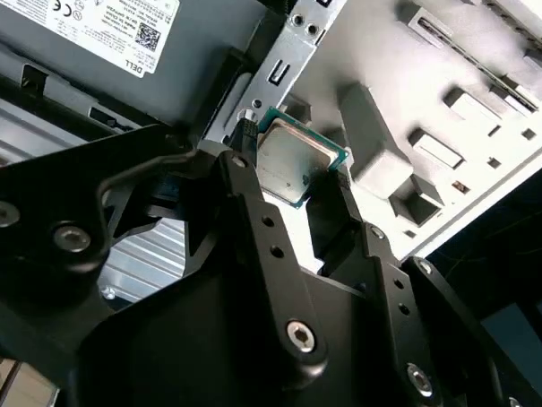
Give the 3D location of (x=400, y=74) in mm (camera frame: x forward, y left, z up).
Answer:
(321, -117, 116)

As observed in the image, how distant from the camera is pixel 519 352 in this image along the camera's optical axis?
1564 millimetres

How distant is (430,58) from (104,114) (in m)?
0.274

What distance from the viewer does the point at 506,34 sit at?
29.8 centimetres

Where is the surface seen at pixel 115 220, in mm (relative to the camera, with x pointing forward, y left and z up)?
(93, 41, -5)

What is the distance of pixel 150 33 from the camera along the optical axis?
0.547 feet

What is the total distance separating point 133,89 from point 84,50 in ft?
0.093

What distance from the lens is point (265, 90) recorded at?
0.166 meters

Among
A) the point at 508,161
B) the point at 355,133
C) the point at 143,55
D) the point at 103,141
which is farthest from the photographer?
the point at 508,161

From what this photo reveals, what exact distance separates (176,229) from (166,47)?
30.8 centimetres

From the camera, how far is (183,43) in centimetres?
16.9

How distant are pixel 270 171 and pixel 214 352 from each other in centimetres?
9.9

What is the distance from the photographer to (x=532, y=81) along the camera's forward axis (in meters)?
0.320

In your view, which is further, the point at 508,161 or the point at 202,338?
the point at 508,161

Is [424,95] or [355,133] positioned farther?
[424,95]

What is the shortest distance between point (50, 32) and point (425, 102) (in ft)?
0.993

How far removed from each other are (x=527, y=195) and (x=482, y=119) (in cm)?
127.6

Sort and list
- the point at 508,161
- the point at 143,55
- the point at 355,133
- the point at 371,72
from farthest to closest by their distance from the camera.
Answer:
the point at 508,161 > the point at 371,72 > the point at 355,133 > the point at 143,55

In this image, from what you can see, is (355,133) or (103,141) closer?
(103,141)

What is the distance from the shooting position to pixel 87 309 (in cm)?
6.3

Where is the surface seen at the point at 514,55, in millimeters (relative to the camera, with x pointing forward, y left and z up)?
(307, -211, 128)

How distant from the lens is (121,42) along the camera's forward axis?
169 mm

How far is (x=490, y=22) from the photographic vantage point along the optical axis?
0.964 ft
